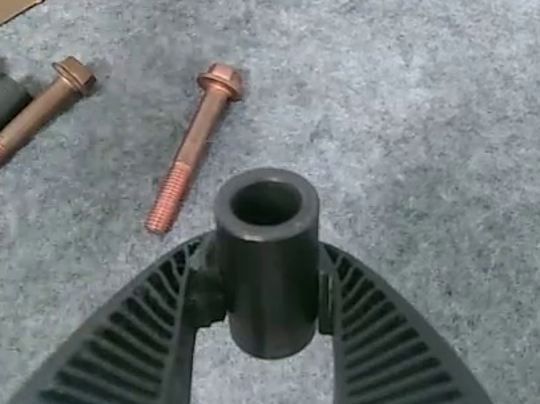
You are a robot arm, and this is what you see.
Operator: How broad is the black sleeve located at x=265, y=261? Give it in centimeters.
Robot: 1.9 cm.
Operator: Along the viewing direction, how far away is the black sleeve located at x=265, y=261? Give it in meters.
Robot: 0.109 m.
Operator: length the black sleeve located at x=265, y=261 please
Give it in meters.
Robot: 0.040 m.
